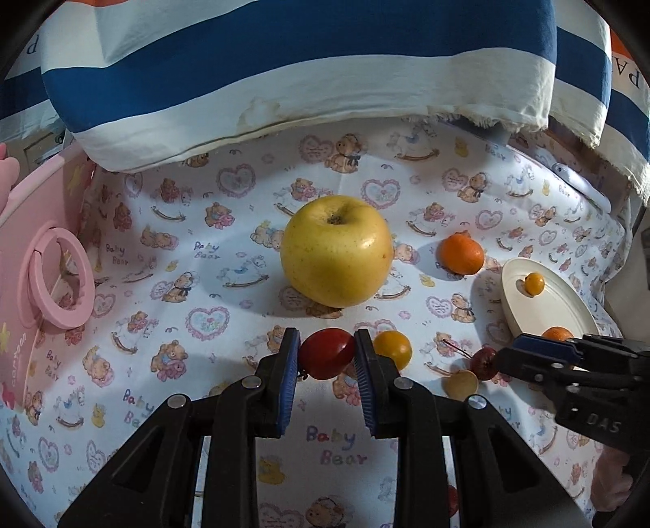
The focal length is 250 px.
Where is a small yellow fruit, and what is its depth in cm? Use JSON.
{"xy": [533, 284], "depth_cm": 22.2}
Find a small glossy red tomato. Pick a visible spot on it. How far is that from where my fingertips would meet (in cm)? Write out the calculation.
Where the fingertips would meet: at (323, 336), depth ≈ 13.1 cm
Small glossy red tomato: at (326, 352), depth ≈ 10.7 cm
Forward = object depth - fingertip depth = 10.7 - 13.1 = -2.4 cm
Right of the fingertips ≈ 0.1 cm
Down from the fingertips ≈ 0.2 cm
Straight-line distance = √(forward² + right² + down²) = √((-2.4)² + 0.1² + 0.2²) = 2.4 cm
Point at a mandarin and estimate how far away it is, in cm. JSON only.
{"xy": [461, 254], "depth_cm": 22.4}
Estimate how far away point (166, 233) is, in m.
0.223
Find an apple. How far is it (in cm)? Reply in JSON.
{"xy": [337, 252], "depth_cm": 15.3}
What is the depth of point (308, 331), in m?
0.181
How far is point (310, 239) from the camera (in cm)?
15.7
